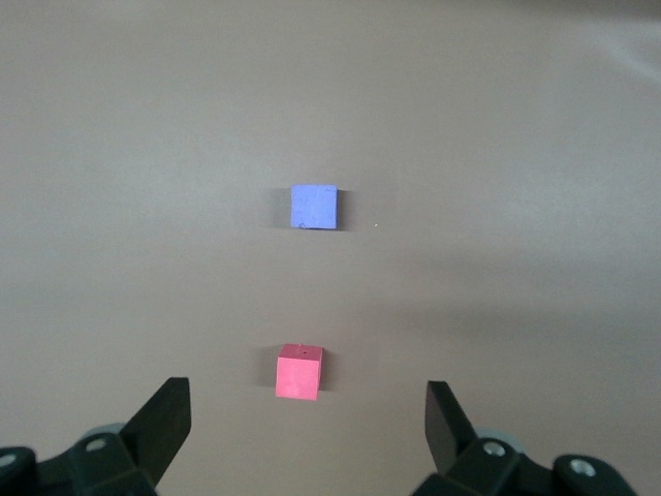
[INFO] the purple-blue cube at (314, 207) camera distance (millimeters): 545
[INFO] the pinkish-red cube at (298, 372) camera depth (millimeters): 566
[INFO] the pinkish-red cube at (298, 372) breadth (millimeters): 65
